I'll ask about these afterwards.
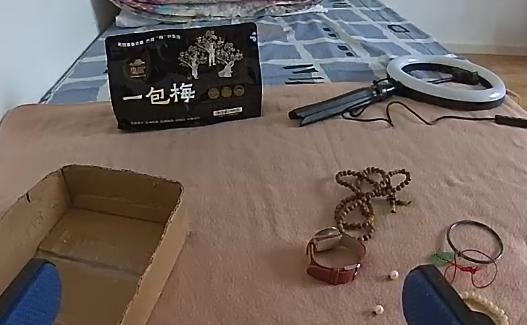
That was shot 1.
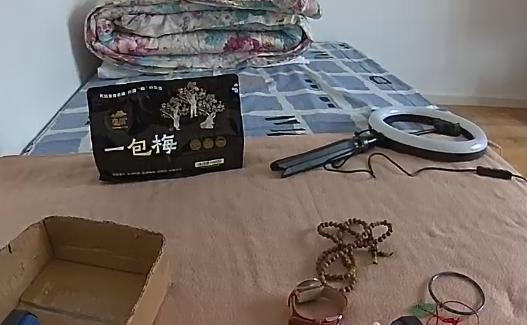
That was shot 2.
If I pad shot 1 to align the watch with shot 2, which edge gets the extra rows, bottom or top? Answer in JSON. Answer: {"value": "top"}
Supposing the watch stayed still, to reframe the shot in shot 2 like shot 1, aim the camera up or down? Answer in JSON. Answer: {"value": "down"}
